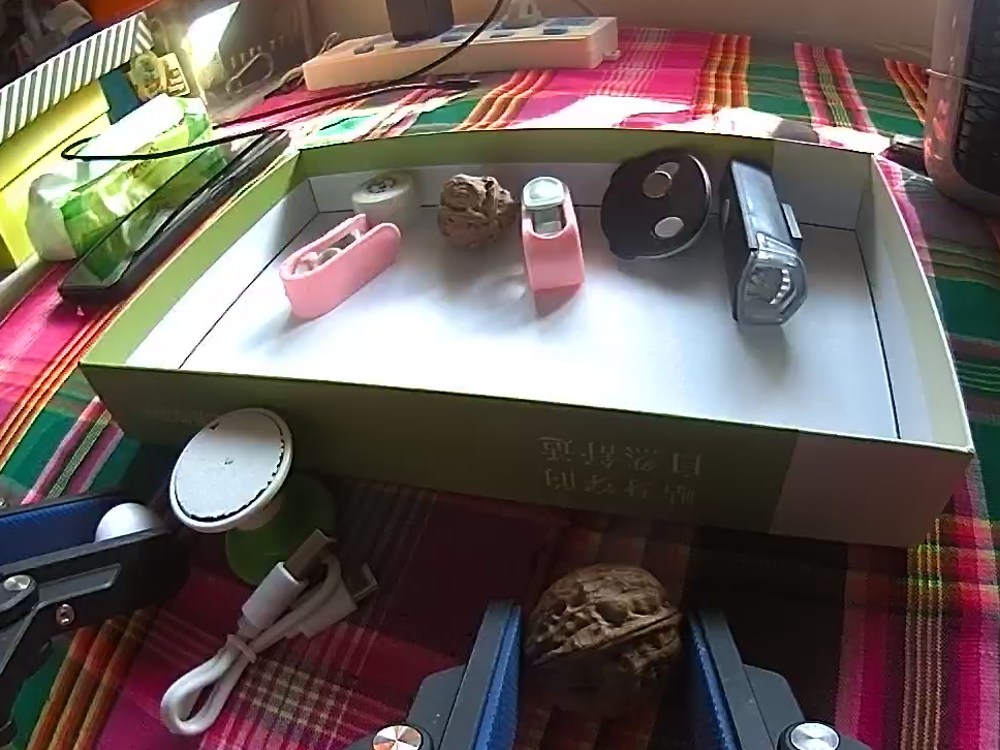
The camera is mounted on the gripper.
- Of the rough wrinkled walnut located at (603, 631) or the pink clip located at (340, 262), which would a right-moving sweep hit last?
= the rough wrinkled walnut
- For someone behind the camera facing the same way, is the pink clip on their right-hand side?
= no
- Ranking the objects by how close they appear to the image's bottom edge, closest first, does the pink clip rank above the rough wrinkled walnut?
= no
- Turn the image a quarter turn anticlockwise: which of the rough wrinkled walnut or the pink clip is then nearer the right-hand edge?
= the rough wrinkled walnut
